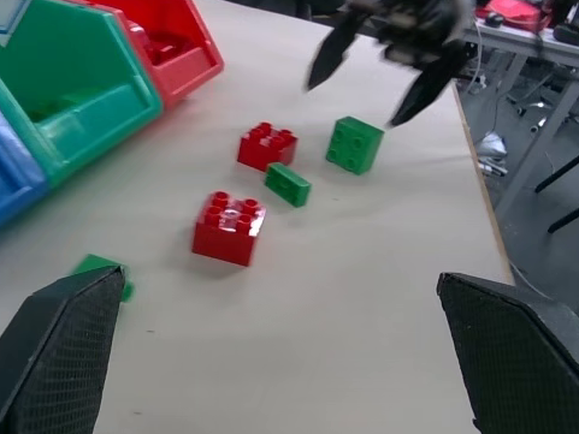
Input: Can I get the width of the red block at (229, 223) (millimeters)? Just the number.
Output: 31
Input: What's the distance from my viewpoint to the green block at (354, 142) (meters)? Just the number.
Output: 0.334
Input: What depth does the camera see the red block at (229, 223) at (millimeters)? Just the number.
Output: 232
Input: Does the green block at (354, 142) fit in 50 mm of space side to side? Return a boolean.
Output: true
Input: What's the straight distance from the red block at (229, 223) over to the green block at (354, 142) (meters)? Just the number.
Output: 0.147
